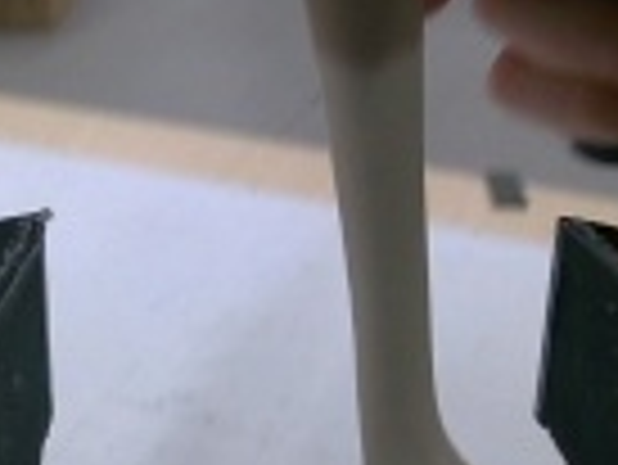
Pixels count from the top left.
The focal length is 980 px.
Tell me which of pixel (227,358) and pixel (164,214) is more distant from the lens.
Pixel (164,214)
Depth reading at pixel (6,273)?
8.9 cm
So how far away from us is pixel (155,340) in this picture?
43.8 cm
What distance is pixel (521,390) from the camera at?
42.5 cm
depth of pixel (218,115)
223.2 cm
